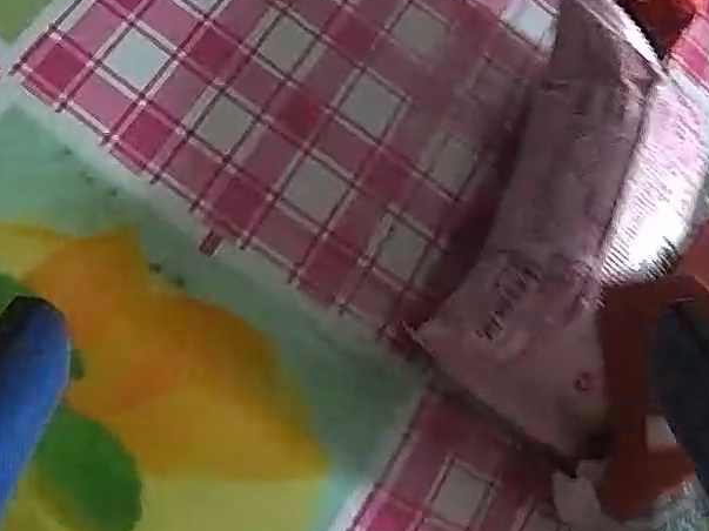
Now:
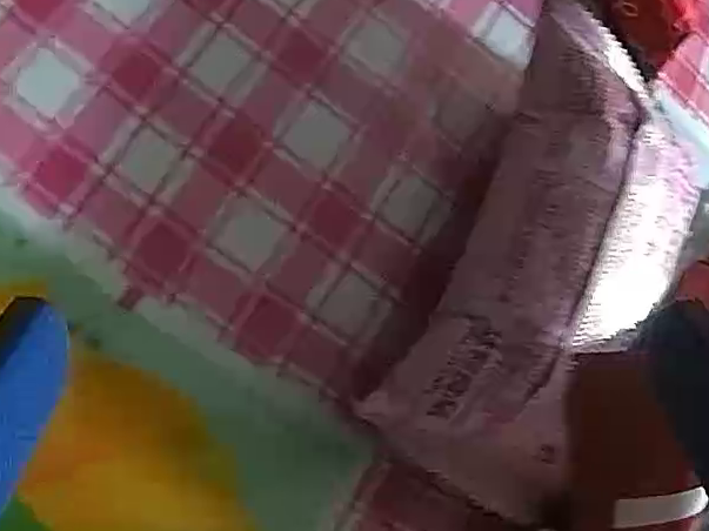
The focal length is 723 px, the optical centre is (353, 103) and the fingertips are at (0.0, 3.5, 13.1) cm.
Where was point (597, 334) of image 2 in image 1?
[625, 265]
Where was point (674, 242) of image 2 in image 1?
[689, 192]
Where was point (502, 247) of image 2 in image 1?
[536, 190]
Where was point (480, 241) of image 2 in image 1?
[516, 188]
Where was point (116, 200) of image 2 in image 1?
[197, 158]
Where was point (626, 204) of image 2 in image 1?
[643, 152]
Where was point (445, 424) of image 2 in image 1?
[491, 346]
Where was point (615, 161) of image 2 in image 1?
[632, 116]
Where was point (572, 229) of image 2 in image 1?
[595, 172]
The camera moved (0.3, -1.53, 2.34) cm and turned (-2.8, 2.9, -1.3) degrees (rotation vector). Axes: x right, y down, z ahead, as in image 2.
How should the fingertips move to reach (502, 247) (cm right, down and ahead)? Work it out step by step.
Match in image 1: (536, 190)
Lens distortion: small
With the camera's turn undone = (536, 190) rotated by (2.8, -2.9, 1.3) degrees = (495, 157)
Disparity in y = 157 - 247 = -90 px
Pixels from centre = 157 - 103 = 54 px
Depth = (focal length * move down - pixels from centre * move ahead) / disparity = (723 * (-1.53) - 54 * 2.34) / (-90) = (-1106.19 - 126.36) / (-90) = -1232.55 / (-90) = 13.7 cm
Right of the camera = (x - centre x) * depth / focal length = (502 - 353) * 13.7 / 723 = 2.8 cm
Down from the camera = (y - centre y) * depth / focal length = (247 - 103) * 13.7 / 723 = 2.7 cm
From the fingertips = (right, down, depth) - fingertips = (2.8, 2.7, 13.7) - (0.0, 3.5, 13.1) = (2.8, -0.8, 0.6) cm
Between the fingers? maybe
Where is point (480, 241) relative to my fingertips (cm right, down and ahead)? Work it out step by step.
Match in image 1: (516, 188)
Lens distortion: small
With the camera's turn undone = (516, 188) rotated by (2.8, -2.9, 1.3) degrees = (476, 155)
Disparity in y = 155 - 241 = -86 px
Pixels from centre = 155 - 103 = 52 px
Depth = (focal length * move down - pixels from centre * move ahead) / disparity = (723 * (-1.53) - 52 * 2.34) / (-86) = (-1106.19 - 121.68) / (-86) = -1227.87 / (-86) = 14.3 cm
Right of the camera = (x - centre x) * depth / focal length = (480 - 353) * 14.3 / 723 = 2.5 cm
Down from the camera = (y - centre y) * depth / focal length = (241 - 103) * 14.3 / 723 = 2.7 cm
From the fingertips = (right, down, depth) - fingertips = (2.5, 2.7, 14.3) - (0.0, 3.5, 13.1) = (2.5, -0.8, 1.2) cm
Between the fingers? maybe
